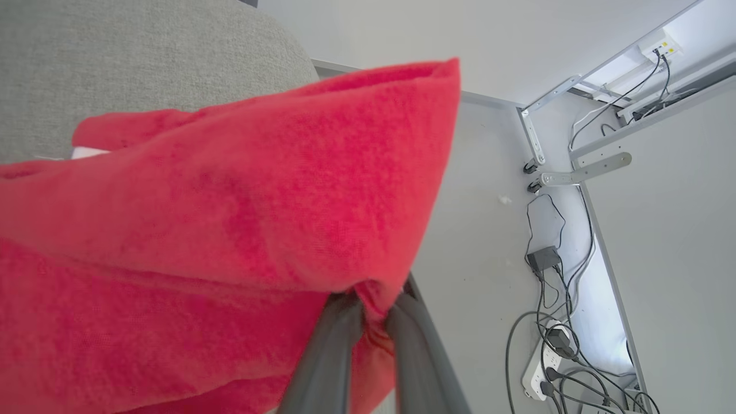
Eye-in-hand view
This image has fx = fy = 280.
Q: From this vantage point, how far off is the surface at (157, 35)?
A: 244 millimetres
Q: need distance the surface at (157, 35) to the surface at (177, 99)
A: 75 millimetres
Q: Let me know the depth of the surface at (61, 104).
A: 183 millimetres
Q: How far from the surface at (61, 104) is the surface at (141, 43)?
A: 86 millimetres
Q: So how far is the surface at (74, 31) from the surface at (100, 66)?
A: 39 millimetres
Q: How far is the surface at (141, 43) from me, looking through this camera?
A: 232 millimetres
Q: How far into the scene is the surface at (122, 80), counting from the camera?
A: 211 millimetres
